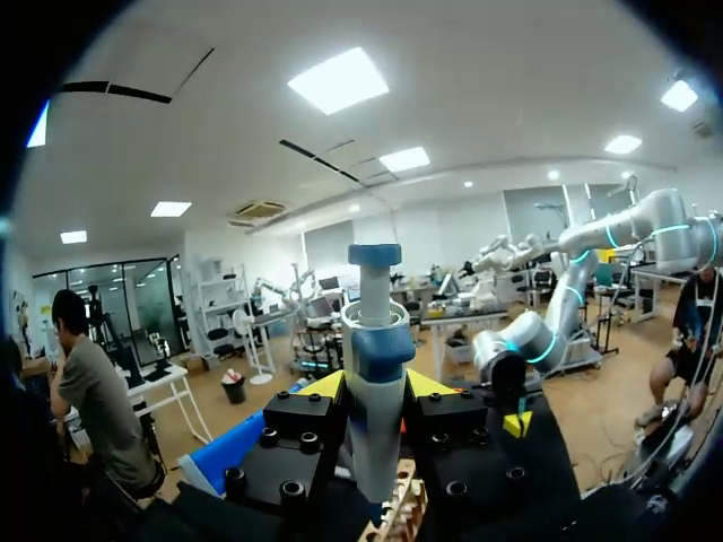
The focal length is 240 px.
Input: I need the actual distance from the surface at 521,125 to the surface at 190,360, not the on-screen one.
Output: 18.7 feet.
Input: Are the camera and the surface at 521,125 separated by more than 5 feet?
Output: Yep.
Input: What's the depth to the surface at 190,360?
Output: 9.4 feet.
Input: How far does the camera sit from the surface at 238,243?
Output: 15.5 feet.
